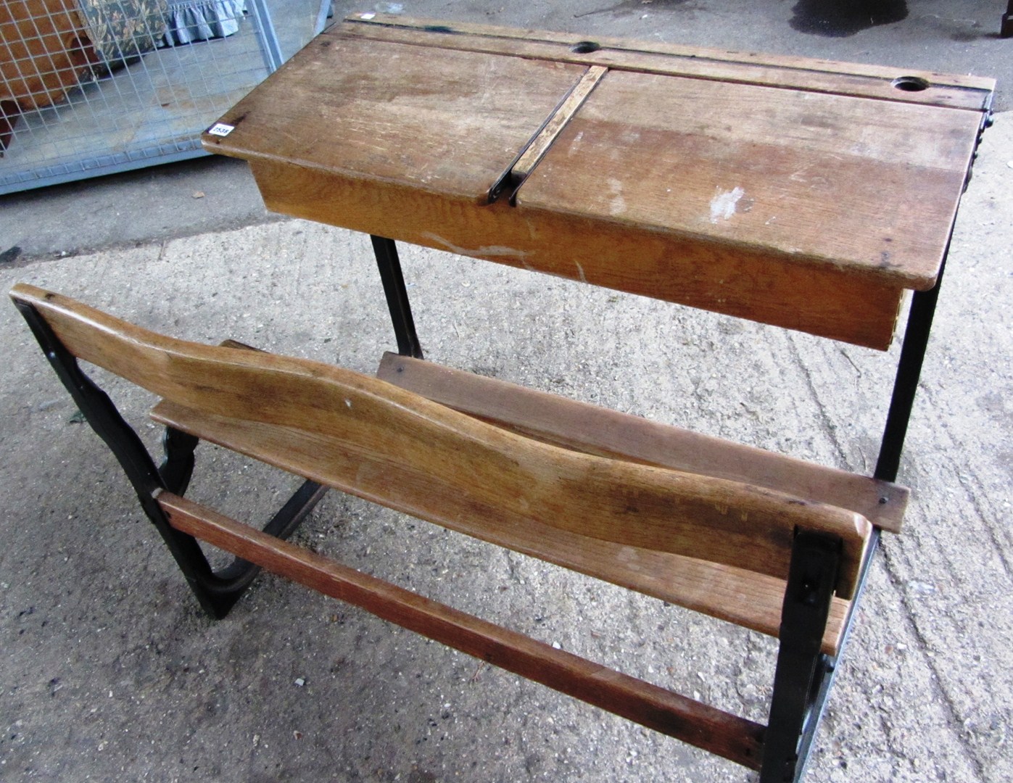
By my estimate, the bench seat slat seen at (536, 537) is 1.60 m from the camera.
Along the camera's viewing axis, the desk side panel is 1.59 m out.
The range from the camera to the wooden footrest rail seen at (478, 638) is 1.64 m.
Between the surface at (568, 499) and the surface at (445, 499), the one that lies farther from the camera is the surface at (445, 499).
In this image, the depth of the surface at (869, 290) is roughly 1.46 m.
The distance of the wooden footrest rail seen at (478, 638) from the desk side panel seen at (600, 251) is about 0.49 m.
Seen from the camera, the surface at (624, 225) lies at a depth of 1.53 m.
